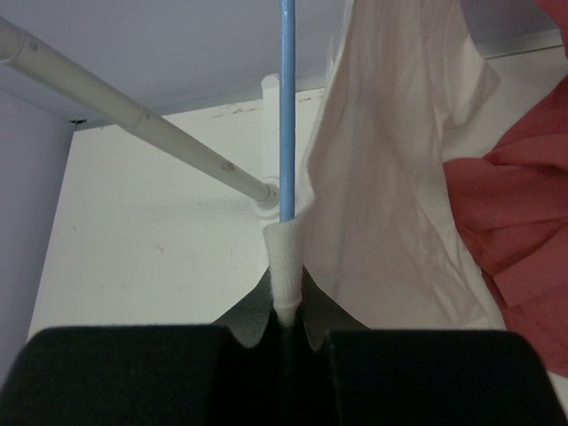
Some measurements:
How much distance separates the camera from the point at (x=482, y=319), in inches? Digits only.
12.9
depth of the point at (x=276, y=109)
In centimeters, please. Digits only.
49.1
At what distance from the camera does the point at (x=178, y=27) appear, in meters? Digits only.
0.453
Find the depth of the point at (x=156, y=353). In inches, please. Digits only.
1.3
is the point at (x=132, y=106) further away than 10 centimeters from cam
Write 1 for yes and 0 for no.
1
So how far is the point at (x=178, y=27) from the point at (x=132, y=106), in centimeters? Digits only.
28.1
